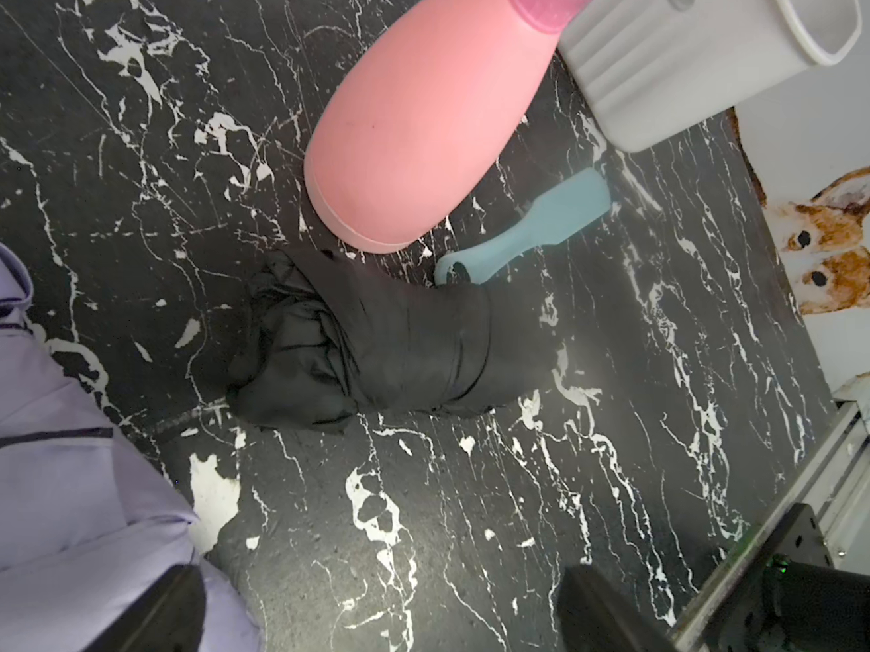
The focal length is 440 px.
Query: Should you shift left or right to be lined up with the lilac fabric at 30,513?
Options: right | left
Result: left
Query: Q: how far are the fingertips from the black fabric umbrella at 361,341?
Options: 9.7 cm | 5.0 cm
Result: 9.7 cm
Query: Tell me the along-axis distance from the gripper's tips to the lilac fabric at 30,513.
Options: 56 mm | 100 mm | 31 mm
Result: 31 mm
